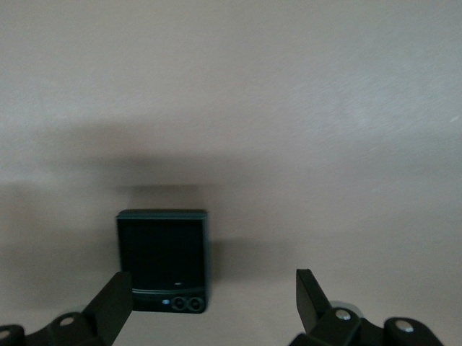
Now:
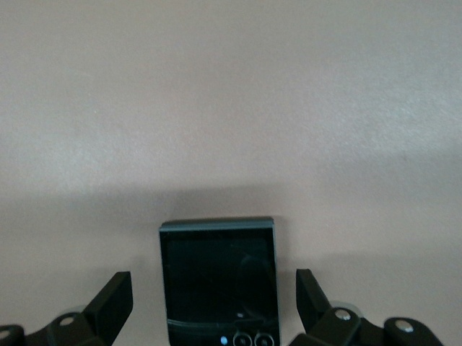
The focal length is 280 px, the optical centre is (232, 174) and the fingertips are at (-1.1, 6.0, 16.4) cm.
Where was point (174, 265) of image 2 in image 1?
[128, 245]
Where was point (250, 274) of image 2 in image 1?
[187, 254]
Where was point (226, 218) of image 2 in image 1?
[172, 208]
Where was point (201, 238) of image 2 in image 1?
[150, 225]
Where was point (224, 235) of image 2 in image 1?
[168, 223]
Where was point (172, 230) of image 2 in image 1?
[127, 218]
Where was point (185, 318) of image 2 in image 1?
[137, 286]
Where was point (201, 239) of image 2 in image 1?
[149, 226]
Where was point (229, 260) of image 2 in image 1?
[171, 242]
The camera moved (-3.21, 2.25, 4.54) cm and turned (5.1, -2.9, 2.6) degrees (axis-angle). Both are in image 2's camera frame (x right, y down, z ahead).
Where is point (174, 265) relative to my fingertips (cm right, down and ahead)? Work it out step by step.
In image 1: (128, 245)
Lens distortion: small
Corrected for the turn = (128, 245) rotated by (-5.1, 2.9, -2.6) degrees = (145, 275)
Disparity in x = 145 - 174 = -29 px
Pixels from centre = 145 - 232 = -87 px
Depth = (focal length · move right - pixels from centre · move ahead) / disparity = (280 · (-3.21) - (-87) · 4.54) / (-29) = (-898.8 - (-394.98)) / (-29) = -503.82 / (-29) = 17.4 cm
Right of the camera = (x - centre x) · depth / focal length = (174 - 232) · 17.4 / 280 = -3.6 cm
Down from the camera = (y - centre y) · depth / focal length = (265 - 174) · 17.4 / 280 = 5.7 cm
Offset = (right, down, depth) - fingertips = (-3.6, 5.7, 17.4) - (-1.1, 6.0, 16.4) = (-2.5, -0.3, 1.0) cm
Between the fingers? maybe
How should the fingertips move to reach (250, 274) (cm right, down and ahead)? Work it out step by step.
In image 1: (187, 254)
Lens distortion: small
Corrected for the turn = (187, 254) rotated by (-5.1, 2.9, -2.6) degrees = (205, 283)
Disparity in x = 205 - 250 = -45 px
Pixels from centre = 205 - 232 = -27 px
Depth = (focal length · move right - pixels from centre · move ahead) / disparity = (280 · (-3.21) - (-27) · 4.54) / (-45) = (-898.8 - (-122.58)) / (-45) = -776.22 / (-45) = 17.2 cm
Right of the camera = (x - centre x) · depth / focal length = (250 - 232) · 17.2 / 280 = 1.1 cm
Down from the camera = (y - centre y) · depth / focal length = (274 - 174) · 17.2 / 280 = 6.1 cm
Offset = (right, down, depth) - fingertips = (1.1, 6.1, 17.2) - (-1.1, 6.0, 16.4) = (2.2, 0.1, 0.8) cm
Between the fingers? maybe
